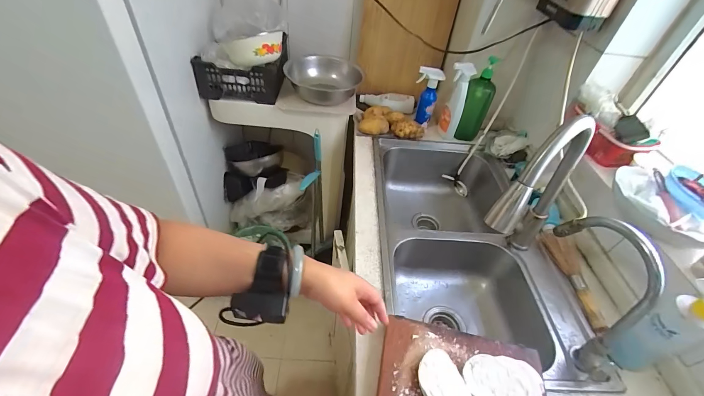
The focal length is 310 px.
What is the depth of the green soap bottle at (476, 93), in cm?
109.4
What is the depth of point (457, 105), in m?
1.036
